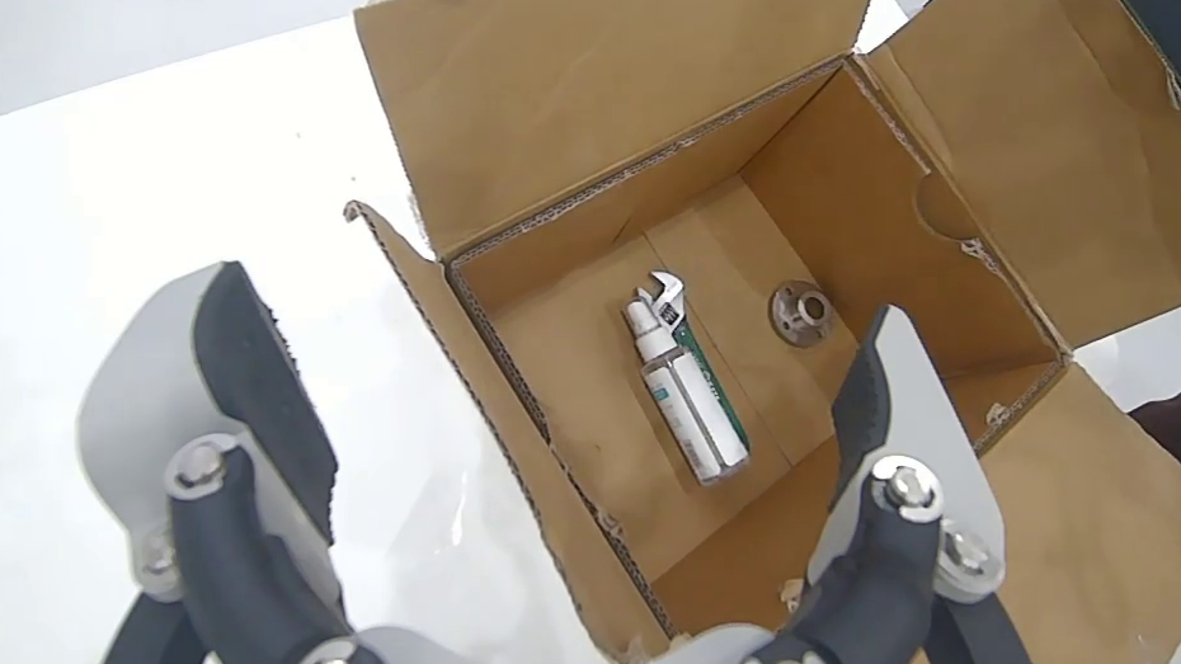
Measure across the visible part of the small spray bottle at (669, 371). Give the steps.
Actual size ≈ 13.9 cm
Edge pixels: (630, 302), (728, 474)
Size in pixels = √((728 - 630)² + (474 - 302)²) = 198 px
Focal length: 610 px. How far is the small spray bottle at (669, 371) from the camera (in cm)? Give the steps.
Depth = focal length · actual size / size in pixels = 610 · 13.9 / 198 = 42.8 cm
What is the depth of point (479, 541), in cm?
40.4
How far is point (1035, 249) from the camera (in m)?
0.359
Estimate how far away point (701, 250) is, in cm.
50.3
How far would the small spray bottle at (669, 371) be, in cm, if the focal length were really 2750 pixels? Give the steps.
Depth = focal length · actual size / size in pixels = 2750 · 13.9 / 198 = 193.1 cm
